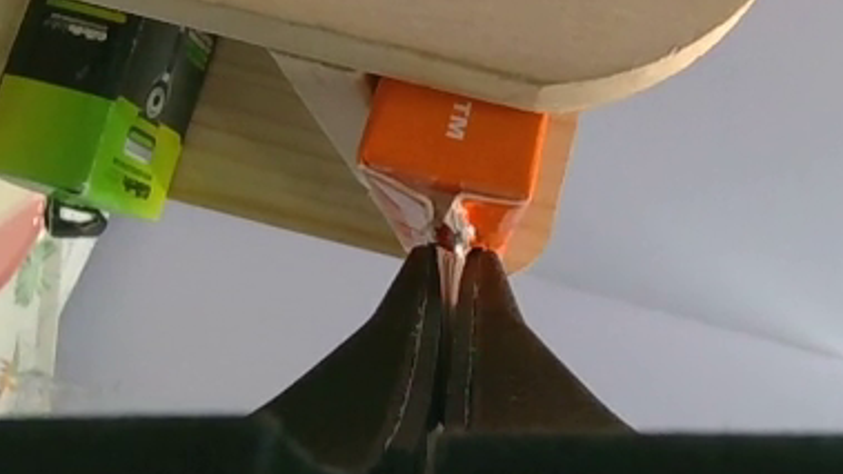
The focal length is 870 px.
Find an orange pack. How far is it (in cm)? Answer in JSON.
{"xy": [448, 159], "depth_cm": 12.0}
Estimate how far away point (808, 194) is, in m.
0.775
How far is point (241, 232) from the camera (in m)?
1.096
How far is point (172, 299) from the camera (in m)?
1.049
